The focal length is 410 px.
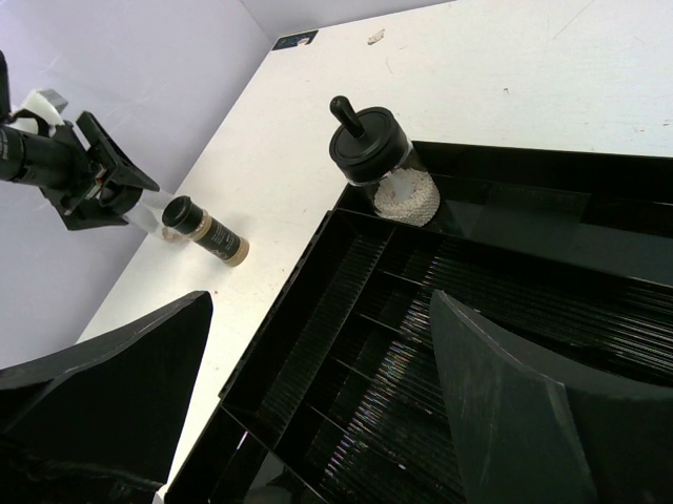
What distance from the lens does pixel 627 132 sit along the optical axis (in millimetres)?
339

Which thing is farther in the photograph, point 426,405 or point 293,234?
point 293,234

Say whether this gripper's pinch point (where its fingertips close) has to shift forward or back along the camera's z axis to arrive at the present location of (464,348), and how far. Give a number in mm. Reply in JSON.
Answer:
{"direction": "back", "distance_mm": 36}

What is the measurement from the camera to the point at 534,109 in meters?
0.400

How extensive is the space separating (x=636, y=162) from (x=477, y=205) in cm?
12.7

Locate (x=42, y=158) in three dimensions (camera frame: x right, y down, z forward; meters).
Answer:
(-0.316, -0.108, 0.437)

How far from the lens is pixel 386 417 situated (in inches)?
12.81

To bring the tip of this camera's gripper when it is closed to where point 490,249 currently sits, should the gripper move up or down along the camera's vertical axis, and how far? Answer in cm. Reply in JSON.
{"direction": "up", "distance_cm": 2.3}

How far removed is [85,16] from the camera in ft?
1.959

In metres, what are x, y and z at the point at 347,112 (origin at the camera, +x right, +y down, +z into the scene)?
(0.008, -0.111, 0.312)

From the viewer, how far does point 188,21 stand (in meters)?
0.702

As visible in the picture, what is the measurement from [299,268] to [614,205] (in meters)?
0.266

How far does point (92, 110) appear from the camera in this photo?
2.063ft

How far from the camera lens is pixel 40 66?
0.573 metres

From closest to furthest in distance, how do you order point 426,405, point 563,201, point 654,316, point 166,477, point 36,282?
point 166,477, point 654,316, point 426,405, point 563,201, point 36,282

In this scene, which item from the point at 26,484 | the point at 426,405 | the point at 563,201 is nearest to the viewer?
the point at 26,484

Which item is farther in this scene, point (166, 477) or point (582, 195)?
point (582, 195)

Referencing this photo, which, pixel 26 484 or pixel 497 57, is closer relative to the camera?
pixel 26 484

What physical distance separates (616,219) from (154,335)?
0.332m

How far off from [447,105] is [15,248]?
0.632 metres

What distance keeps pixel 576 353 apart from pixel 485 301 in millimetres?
74

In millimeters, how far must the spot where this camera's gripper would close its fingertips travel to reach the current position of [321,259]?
258

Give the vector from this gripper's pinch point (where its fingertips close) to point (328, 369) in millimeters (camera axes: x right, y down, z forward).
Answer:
(-1, 75, 192)

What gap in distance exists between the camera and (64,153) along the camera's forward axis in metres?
0.460

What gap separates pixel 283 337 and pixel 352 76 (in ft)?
1.325

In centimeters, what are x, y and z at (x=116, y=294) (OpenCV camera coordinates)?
(-35.3, 5.8, 65.5)

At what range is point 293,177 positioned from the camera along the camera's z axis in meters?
0.554
